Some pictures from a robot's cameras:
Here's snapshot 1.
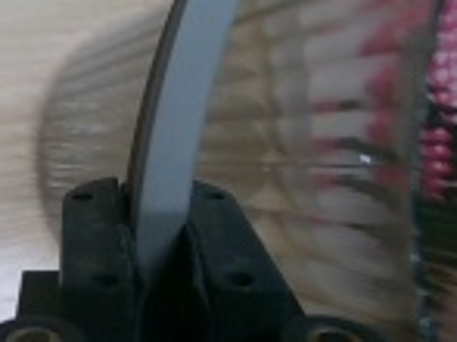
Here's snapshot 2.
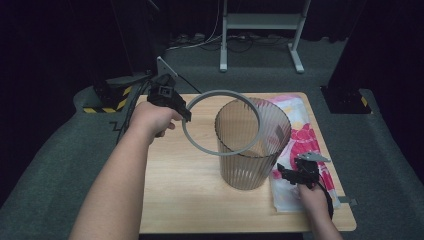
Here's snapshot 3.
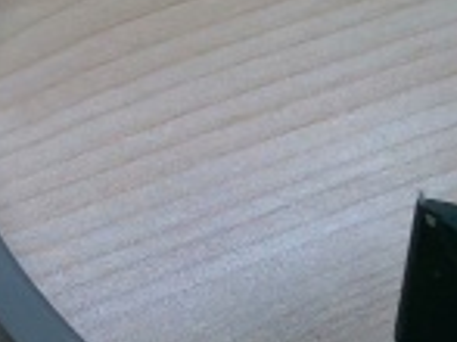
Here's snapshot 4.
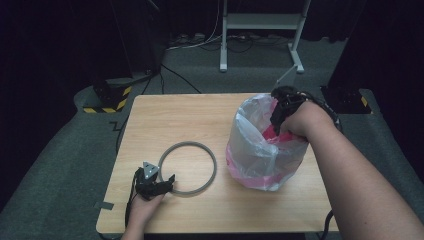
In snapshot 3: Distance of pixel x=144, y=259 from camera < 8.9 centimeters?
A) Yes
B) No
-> B)
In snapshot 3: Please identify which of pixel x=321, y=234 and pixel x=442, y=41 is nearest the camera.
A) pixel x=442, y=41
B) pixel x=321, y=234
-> B)
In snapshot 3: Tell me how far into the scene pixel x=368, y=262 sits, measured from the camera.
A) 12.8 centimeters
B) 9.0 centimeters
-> A)
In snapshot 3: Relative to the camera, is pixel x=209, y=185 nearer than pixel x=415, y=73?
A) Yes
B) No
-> A)
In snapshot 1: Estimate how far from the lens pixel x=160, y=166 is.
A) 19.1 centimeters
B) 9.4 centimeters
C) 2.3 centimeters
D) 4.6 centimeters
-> B)
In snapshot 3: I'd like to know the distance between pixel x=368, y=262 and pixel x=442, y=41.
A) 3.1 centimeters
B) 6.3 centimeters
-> B)
